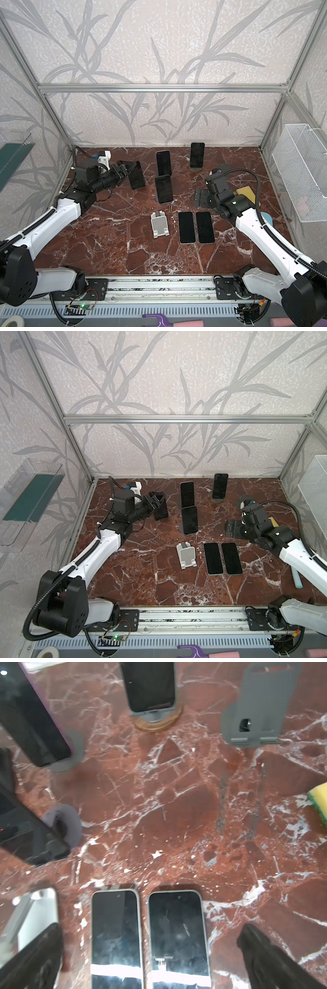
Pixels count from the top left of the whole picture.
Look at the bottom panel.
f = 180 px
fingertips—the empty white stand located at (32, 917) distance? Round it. 0.27 m
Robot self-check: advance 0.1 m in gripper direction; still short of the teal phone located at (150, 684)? yes
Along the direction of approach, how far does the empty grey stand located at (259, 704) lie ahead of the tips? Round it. 0.20 m
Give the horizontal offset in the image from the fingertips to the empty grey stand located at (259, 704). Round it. right by 0.14 m
